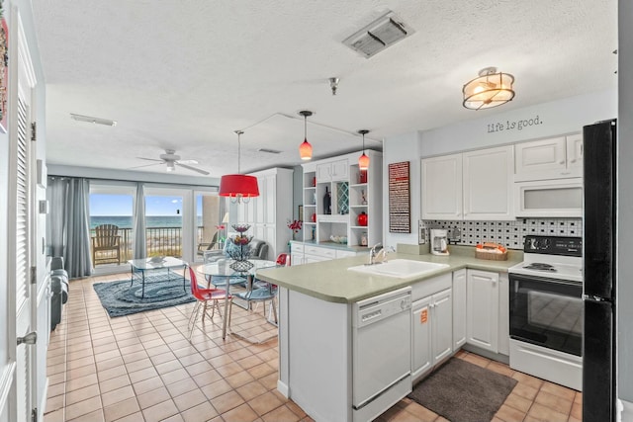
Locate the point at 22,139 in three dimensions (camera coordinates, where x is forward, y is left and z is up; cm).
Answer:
(133, 131, 32)

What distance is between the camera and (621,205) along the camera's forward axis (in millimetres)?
724

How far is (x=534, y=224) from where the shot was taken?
3.06 meters

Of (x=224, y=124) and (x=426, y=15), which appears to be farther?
(x=224, y=124)

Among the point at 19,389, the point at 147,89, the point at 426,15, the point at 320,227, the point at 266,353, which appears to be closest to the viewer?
the point at 19,389

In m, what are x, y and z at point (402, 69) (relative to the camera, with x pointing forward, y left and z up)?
(2.15, -0.62, 1.02)

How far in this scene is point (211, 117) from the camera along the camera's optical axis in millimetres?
3189

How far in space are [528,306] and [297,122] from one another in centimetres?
284

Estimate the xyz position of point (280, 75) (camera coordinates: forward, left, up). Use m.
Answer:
(2.24, 0.27, 1.02)

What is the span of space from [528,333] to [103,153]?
20.4ft

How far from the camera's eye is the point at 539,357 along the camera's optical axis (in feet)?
8.08

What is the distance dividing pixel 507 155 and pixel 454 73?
129 centimetres

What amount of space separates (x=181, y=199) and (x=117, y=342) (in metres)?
5.05

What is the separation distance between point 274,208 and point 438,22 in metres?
4.91

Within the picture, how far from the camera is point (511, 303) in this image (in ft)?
8.50

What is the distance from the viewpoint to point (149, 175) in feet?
23.4

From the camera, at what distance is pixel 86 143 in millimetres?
4316

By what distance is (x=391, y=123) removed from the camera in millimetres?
3404

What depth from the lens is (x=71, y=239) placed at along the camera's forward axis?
6.26 m

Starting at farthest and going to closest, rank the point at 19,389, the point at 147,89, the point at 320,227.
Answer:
the point at 320,227
the point at 147,89
the point at 19,389

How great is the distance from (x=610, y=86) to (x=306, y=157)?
2573mm

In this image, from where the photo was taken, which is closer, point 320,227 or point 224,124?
point 224,124

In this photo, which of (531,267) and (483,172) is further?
(483,172)
